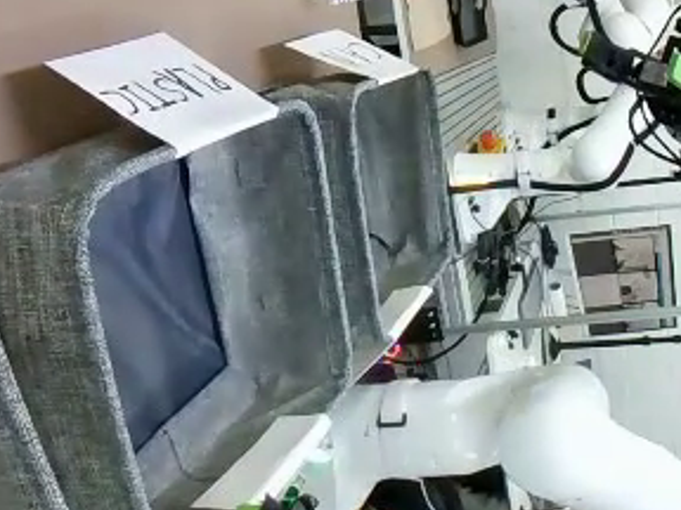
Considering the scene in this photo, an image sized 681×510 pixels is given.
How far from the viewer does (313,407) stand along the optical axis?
24.53 inches

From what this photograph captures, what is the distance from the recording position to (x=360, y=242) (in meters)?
0.70

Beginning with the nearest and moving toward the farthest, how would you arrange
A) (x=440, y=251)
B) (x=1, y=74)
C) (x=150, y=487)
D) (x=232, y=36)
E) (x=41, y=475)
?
(x=41, y=475) → (x=1, y=74) → (x=150, y=487) → (x=232, y=36) → (x=440, y=251)

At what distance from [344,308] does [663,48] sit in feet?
1.37

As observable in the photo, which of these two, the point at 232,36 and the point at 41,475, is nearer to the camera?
the point at 41,475

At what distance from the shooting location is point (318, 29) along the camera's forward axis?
88.9cm

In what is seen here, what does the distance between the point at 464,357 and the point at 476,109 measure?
77.3 centimetres

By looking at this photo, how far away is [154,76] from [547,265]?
2.74 metres

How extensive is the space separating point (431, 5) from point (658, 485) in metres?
1.53

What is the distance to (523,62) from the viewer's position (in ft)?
11.72

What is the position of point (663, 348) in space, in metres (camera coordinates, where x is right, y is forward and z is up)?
(1.630, 4.115, -0.465)

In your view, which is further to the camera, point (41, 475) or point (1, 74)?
point (1, 74)

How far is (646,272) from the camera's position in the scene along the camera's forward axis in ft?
10.88

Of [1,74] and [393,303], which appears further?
[393,303]

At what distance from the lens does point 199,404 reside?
23.64 inches

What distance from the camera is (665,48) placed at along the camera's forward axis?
78.1cm

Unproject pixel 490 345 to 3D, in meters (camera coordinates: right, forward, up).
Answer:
(0.392, 2.218, -0.238)

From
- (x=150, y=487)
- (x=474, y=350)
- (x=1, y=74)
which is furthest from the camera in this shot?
(x=474, y=350)

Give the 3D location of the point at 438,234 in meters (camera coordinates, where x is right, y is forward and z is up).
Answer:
(0.111, 0.973, 0.023)

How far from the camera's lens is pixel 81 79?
446 mm

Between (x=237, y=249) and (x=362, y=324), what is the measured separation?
0.421ft

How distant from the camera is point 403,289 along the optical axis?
86.8cm

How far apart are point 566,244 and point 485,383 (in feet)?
8.41
